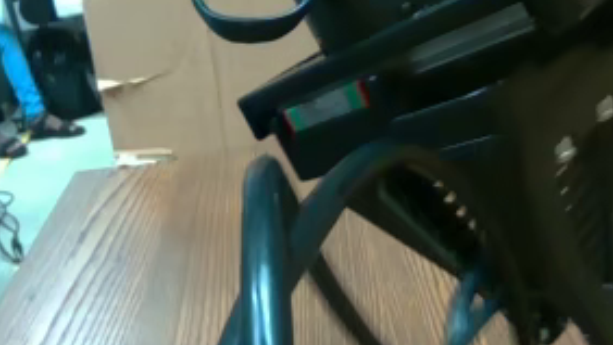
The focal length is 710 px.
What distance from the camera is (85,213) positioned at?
79.6 cm

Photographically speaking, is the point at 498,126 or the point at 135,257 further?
the point at 135,257

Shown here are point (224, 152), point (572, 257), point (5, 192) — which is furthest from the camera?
point (5, 192)

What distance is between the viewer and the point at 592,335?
0.591 feet

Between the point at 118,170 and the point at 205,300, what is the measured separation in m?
0.348

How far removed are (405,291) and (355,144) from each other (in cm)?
44.6

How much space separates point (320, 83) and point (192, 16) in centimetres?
71.9

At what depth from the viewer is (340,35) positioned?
16.7 cm

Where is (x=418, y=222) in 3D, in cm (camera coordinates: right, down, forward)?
(2.8, 1.3, 18.0)

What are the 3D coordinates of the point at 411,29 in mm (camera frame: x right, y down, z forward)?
(22, -30, 148)

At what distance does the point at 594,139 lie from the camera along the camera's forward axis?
162 millimetres

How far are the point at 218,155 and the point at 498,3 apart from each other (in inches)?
31.36

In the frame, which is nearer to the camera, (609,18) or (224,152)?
(609,18)

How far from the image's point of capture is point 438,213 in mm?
182

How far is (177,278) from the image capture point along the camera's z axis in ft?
2.150

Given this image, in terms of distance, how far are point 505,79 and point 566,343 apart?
17.10 inches

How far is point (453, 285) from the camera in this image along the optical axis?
1.984ft

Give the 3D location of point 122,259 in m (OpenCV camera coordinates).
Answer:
(-0.184, 0.087, 0.695)

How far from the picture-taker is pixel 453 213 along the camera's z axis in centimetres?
18.2

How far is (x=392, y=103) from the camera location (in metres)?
0.161

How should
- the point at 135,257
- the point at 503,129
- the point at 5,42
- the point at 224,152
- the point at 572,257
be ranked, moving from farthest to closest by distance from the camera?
1. the point at 5,42
2. the point at 224,152
3. the point at 135,257
4. the point at 572,257
5. the point at 503,129

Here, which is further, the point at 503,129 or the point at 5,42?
the point at 5,42
